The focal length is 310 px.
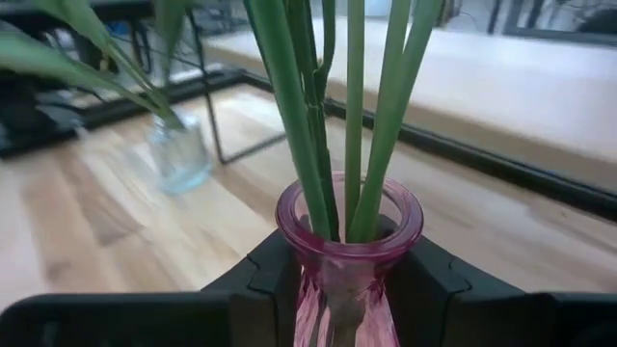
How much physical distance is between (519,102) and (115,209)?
0.368 m

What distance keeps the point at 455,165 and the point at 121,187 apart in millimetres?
398

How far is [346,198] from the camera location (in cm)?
8.7

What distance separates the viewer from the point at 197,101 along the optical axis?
581 mm

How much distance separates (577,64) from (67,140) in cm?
60.8

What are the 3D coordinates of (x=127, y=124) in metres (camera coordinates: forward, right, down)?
(0.508, -0.297, -0.082)

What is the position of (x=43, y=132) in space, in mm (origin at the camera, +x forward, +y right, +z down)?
(446, -383, -62)

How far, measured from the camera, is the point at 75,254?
0.282 metres

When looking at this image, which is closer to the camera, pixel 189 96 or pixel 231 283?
pixel 231 283

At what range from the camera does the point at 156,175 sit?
0.383 meters

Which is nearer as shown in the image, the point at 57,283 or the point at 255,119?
the point at 57,283

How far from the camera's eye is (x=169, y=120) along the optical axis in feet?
1.103

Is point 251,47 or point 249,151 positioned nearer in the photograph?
point 251,47

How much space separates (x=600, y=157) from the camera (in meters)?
0.124

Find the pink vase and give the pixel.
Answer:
[347,242]

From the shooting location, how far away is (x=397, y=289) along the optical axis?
0.274 ft

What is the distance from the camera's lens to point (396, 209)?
0.091m

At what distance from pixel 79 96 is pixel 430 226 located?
2.013 ft
